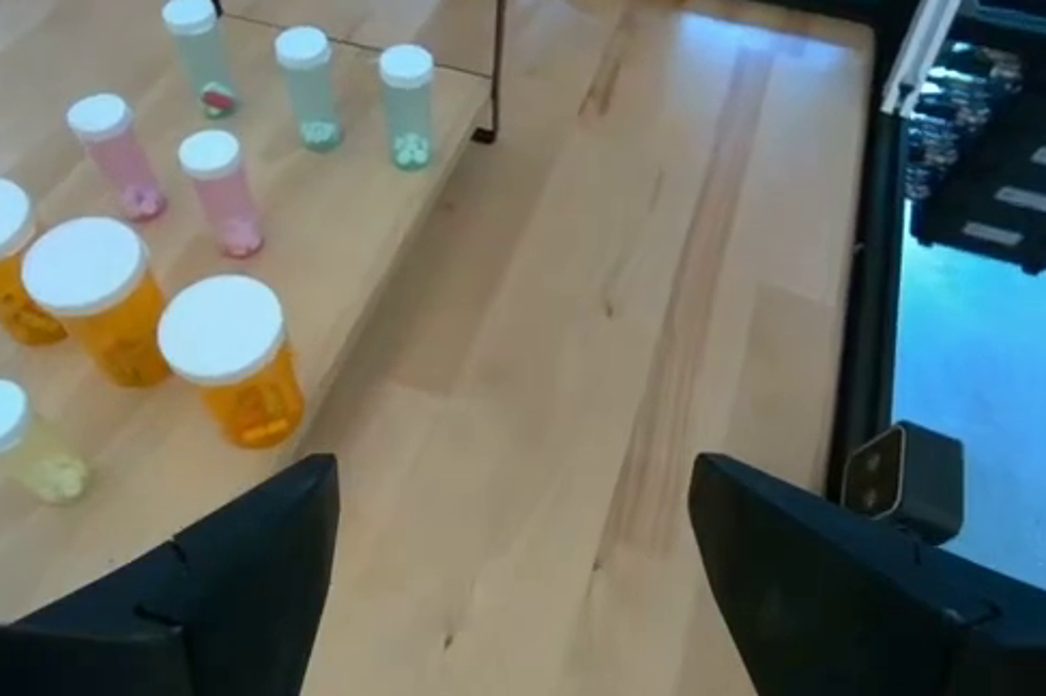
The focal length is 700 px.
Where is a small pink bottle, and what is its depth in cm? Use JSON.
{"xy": [209, 151], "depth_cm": 31.0}
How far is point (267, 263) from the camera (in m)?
0.356
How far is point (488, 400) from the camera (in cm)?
36.4
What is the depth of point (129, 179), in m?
0.349
